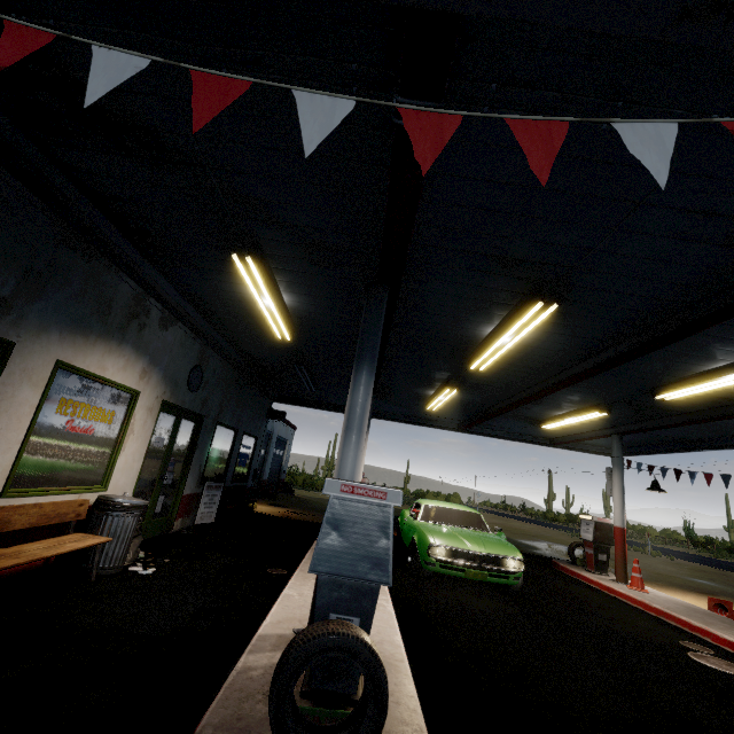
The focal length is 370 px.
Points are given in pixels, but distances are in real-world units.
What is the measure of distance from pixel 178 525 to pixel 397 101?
29.4 feet

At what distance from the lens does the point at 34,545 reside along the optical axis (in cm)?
414

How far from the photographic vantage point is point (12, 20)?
6.04 feet

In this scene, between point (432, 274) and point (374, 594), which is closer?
point (374, 594)

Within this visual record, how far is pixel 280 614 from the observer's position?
408cm

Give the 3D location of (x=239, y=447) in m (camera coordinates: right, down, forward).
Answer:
(-3.97, 2.51, 11.38)

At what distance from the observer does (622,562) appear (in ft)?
31.7

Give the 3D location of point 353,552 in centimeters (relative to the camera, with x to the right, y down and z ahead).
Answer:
(-10, 143, 284)

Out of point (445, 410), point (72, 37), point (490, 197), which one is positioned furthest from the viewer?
point (445, 410)

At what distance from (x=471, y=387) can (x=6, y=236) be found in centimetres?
842

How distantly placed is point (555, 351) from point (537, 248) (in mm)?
2984

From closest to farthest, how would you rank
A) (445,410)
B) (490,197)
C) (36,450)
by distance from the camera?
1. (490,197)
2. (36,450)
3. (445,410)

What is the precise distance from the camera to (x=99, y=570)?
16.0 ft

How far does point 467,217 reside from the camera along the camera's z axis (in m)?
3.53

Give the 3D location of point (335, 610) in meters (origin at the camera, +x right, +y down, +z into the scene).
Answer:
(-0.24, 1.87, 2.82)

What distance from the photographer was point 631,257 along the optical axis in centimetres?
370

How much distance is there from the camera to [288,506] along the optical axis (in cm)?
1680

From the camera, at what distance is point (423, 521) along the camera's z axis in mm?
8508

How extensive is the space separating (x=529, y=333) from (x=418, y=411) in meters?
7.77

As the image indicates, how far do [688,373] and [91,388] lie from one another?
30.5ft

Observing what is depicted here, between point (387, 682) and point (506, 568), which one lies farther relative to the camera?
point (506, 568)

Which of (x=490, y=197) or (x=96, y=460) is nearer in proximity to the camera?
(x=490, y=197)

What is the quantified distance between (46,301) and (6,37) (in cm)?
303
